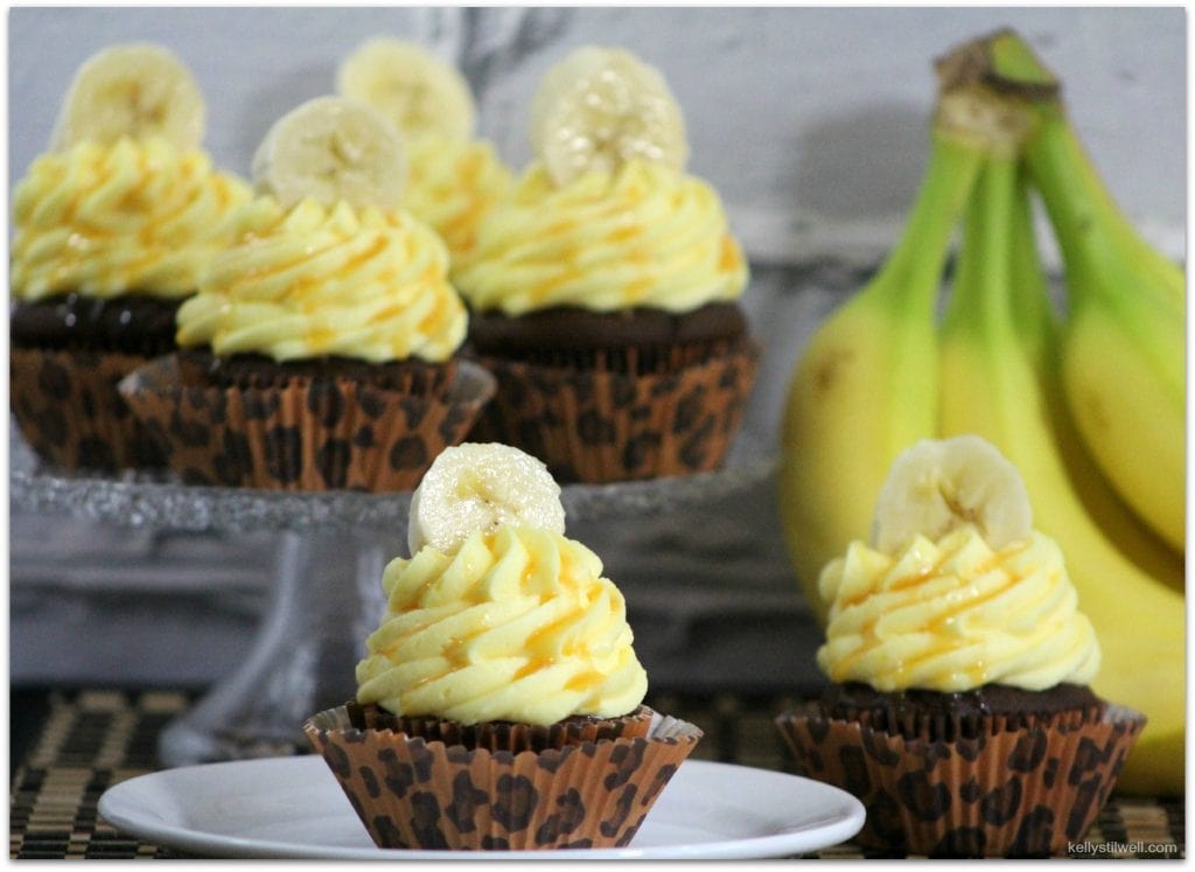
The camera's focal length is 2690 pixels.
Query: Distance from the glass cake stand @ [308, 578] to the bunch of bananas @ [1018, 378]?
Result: ~19.4 centimetres
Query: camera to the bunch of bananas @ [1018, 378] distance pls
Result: ~70.9 centimetres
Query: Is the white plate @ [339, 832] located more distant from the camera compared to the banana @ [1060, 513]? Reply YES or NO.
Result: NO
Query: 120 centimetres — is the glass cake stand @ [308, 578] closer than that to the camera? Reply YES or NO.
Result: YES
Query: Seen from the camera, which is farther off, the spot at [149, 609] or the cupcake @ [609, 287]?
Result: The spot at [149, 609]
